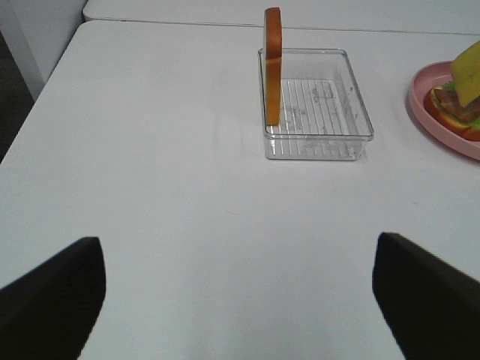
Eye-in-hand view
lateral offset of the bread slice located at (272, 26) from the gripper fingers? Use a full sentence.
Measured sideways from the fingers, the position of the bread slice located at (272, 26) is 4.7 cm to the right.
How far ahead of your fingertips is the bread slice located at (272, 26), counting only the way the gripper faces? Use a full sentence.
Looking down the gripper's axis, the fingertips are behind the bread slice located at (272, 26) by 38.0 cm.
